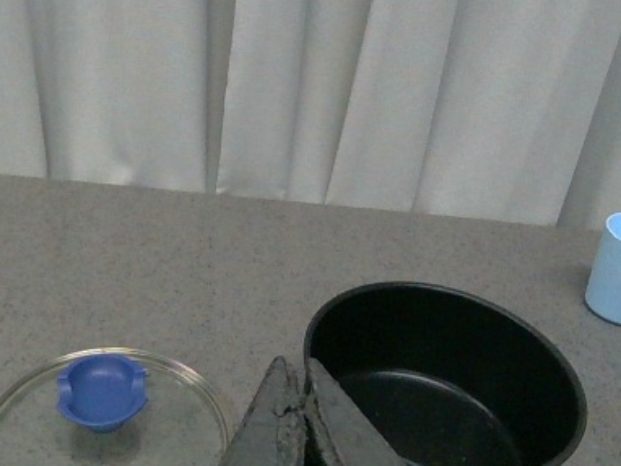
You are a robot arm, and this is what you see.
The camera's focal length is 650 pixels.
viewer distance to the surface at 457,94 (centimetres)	69.5
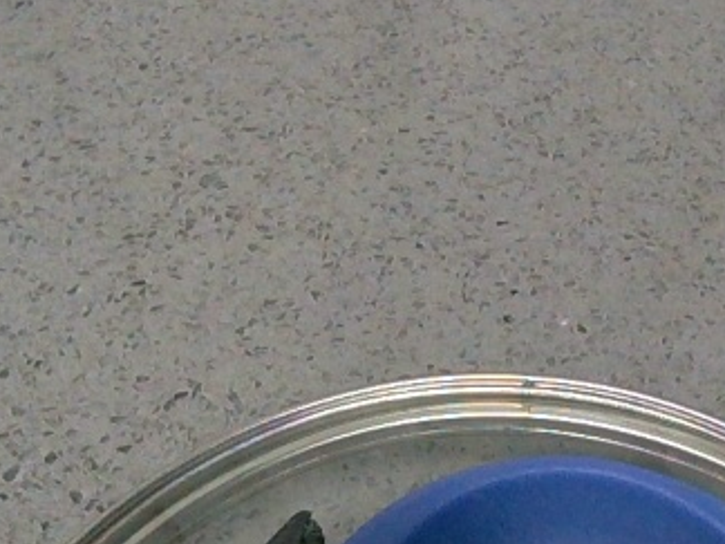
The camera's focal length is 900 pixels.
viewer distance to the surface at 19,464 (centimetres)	17.6
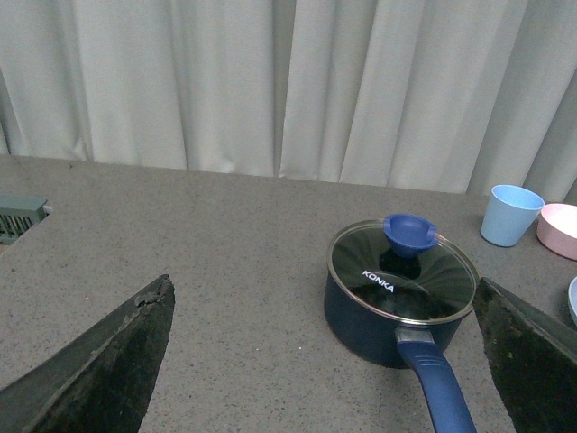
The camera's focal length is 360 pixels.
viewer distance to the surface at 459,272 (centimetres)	40.6
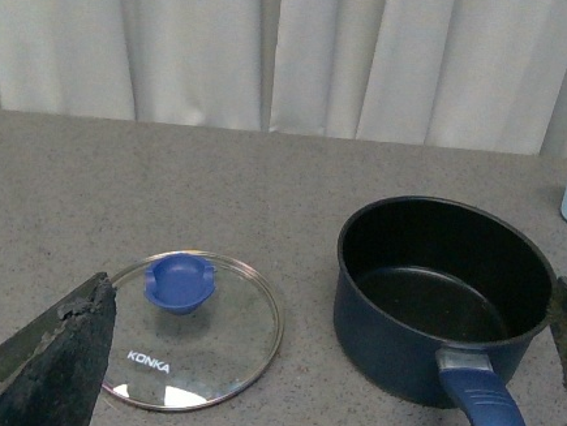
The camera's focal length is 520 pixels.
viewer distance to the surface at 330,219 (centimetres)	58.4
